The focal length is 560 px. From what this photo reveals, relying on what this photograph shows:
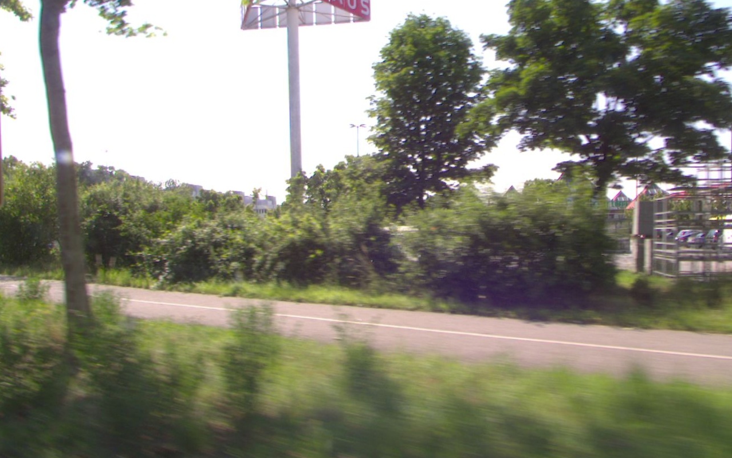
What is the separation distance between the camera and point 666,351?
680 cm

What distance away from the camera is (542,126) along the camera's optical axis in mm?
13135

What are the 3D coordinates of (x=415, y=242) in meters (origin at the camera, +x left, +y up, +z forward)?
(-1.10, -0.28, 12.28)

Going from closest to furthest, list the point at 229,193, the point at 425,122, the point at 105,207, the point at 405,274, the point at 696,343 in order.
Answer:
the point at 696,343 → the point at 405,274 → the point at 425,122 → the point at 105,207 → the point at 229,193

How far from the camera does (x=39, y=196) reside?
27.0m

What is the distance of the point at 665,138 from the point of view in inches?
479

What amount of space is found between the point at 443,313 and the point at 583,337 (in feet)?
11.0

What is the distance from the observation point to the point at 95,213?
73.1 feet

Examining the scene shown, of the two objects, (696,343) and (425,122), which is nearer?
(696,343)

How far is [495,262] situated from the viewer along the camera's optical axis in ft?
40.1

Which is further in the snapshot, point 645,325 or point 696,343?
point 645,325

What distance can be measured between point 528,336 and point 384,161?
13.8 meters

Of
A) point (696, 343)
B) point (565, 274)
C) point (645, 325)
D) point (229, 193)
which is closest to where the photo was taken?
point (696, 343)

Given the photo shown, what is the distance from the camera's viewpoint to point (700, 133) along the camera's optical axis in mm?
11812

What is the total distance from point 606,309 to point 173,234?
1307cm

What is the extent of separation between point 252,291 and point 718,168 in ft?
46.3

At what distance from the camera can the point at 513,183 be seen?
12018 mm

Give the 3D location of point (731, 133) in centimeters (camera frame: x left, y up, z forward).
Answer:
(-816, 205, 1199)

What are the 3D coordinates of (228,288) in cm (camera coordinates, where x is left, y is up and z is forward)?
(353, -150, 1495)

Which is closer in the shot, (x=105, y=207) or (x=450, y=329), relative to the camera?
(x=450, y=329)

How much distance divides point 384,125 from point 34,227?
62.1 ft

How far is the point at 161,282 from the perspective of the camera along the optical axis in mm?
17117

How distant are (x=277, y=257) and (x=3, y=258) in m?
21.8
